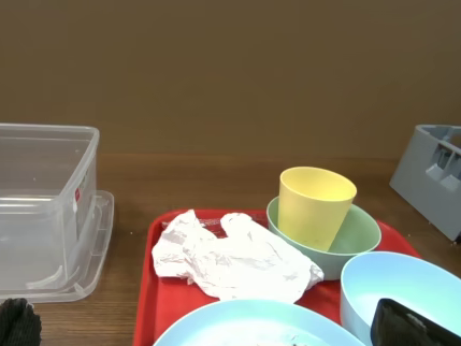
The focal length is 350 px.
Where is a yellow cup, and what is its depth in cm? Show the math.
Pixel: (306, 220)
Edge pixels: (279, 189), (342, 220)
Apparent span = √((342 - 279)² + (220 - 189)²) = 70 px
Real span ≈ 6.9 cm
Depth = focal length · real span / apparent span = 350 · 6.9 / 70 = 34.5 cm
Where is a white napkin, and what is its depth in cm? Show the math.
Pixel: (244, 265)
Edge pixels: (152, 250), (311, 262)
Apparent span = √((311 - 152)² + (262 - 250)²) = 159 px
Real span ≈ 15.5 cm
Depth = focal length · real span / apparent span = 350 · 15.5 / 159 = 34.1 cm
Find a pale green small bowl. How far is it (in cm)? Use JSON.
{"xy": [359, 235], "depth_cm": 37.7}
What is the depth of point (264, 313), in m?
0.300
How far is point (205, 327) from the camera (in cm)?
28.7
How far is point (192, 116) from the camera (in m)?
0.593
